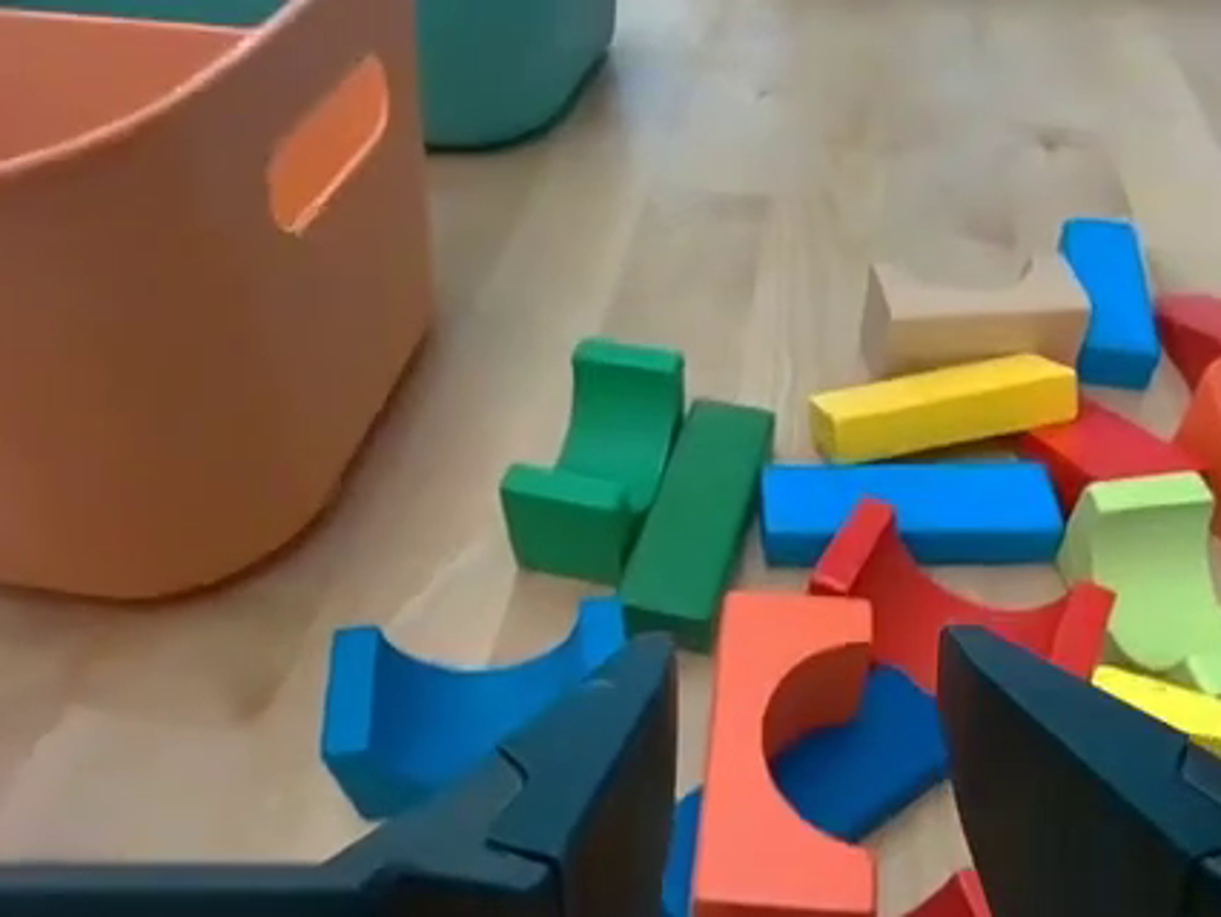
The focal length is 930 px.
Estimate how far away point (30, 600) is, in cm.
23.2
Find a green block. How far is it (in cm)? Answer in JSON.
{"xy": [680, 571], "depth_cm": 22.2}
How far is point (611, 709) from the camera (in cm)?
8.3
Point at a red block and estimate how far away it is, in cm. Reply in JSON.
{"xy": [1208, 325], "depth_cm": 28.4}
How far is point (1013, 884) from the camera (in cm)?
8.6
